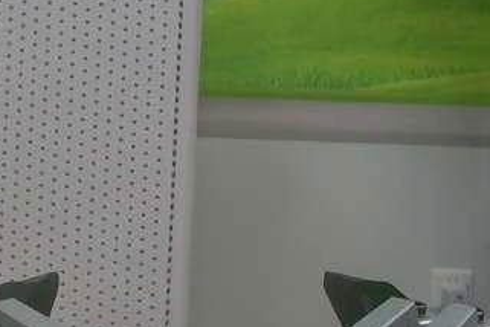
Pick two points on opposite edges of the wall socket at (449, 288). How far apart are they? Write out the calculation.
Real size ≈ 8.8 cm
Opposite edges: (431, 288), (473, 288)
Size in the image = 473 - 431 = 42 px
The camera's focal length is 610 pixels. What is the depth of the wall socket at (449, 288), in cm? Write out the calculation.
Depth = focal length * real size / size in the image = 610 * 8.8 / 42 = 127.8 cm
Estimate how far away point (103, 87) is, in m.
0.782
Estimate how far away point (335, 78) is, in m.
1.251
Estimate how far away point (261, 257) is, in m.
1.263
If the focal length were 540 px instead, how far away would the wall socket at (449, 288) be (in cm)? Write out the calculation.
Depth = focal length * real size / size in the image = 540 * 8.8 / 42 = 113.1 cm
